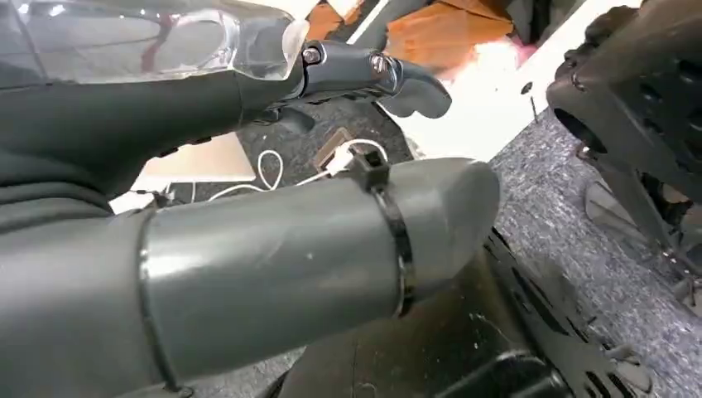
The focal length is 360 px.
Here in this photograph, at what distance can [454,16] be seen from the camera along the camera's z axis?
588 mm

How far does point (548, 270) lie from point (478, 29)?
0.381 metres

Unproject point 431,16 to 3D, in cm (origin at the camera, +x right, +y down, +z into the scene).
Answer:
(12.9, -31.9, 60.9)

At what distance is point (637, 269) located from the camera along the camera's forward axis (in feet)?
1.413

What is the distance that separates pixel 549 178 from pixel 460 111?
0.547ft

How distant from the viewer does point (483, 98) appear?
44.5cm

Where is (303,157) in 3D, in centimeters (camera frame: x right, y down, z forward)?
(-10.9, -8.7, 72.0)

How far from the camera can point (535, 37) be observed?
1.638 feet

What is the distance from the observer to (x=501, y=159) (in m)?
0.537

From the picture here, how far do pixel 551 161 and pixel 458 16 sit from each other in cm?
28.6

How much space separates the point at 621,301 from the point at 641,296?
22 mm

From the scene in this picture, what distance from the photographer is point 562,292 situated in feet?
1.529

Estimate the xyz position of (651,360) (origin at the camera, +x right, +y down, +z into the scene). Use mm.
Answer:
(340, 184, 405)

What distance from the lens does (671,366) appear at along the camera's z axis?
0.393 metres

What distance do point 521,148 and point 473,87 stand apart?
0.135m

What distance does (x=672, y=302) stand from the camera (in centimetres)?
40.8

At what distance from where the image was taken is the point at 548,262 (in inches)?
18.89

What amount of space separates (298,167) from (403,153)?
230 mm
